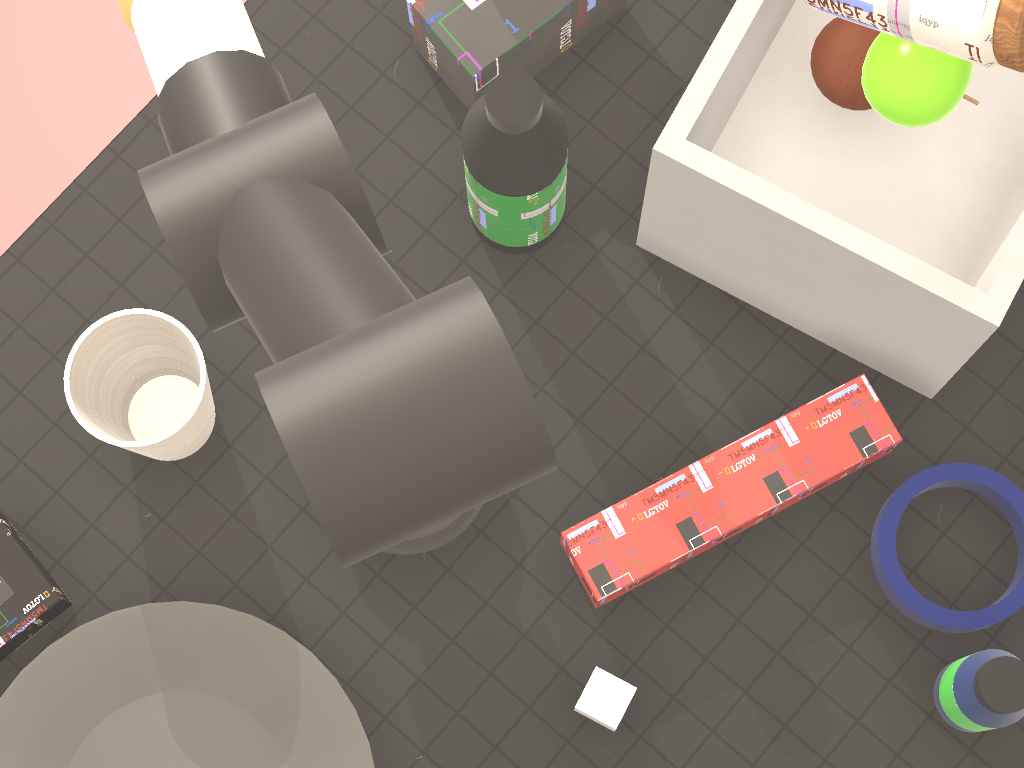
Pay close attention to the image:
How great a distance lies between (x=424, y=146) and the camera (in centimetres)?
117.5

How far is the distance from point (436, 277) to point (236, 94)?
1.193 feet

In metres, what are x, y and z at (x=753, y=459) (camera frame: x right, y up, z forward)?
(0.138, -0.043, 1.087)

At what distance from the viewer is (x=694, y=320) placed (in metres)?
1.148

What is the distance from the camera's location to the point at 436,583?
3.656 ft

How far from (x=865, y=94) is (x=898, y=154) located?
3.25 inches

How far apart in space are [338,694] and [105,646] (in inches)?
5.43

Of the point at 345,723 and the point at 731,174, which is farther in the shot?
the point at 345,723

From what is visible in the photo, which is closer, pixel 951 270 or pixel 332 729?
pixel 332 729

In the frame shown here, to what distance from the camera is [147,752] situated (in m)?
1.091

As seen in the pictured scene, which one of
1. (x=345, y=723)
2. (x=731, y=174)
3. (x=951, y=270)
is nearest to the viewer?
(x=731, y=174)

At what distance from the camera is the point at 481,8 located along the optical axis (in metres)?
1.122

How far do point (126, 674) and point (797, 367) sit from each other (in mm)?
434

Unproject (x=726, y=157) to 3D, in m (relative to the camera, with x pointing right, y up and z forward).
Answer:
(0.132, 0.139, 1.168)

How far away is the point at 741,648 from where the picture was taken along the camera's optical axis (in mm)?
1104

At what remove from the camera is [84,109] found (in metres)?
2.118

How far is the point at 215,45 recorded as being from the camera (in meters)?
0.825
